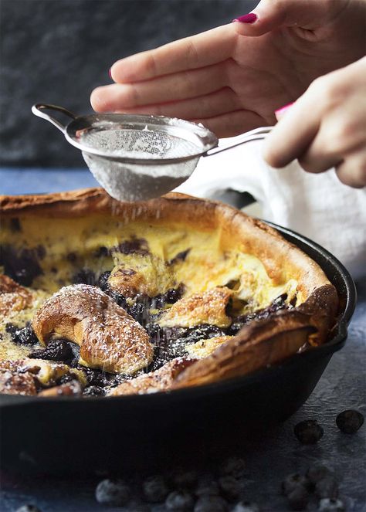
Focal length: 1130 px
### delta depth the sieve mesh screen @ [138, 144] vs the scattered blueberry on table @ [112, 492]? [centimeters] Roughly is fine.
Roughly 12 centimeters.

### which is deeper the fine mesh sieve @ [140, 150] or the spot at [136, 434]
The fine mesh sieve @ [140, 150] is more distant.

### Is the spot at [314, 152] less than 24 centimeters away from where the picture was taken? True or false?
False.

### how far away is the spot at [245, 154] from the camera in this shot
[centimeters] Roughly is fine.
Roughly 80 centimeters.

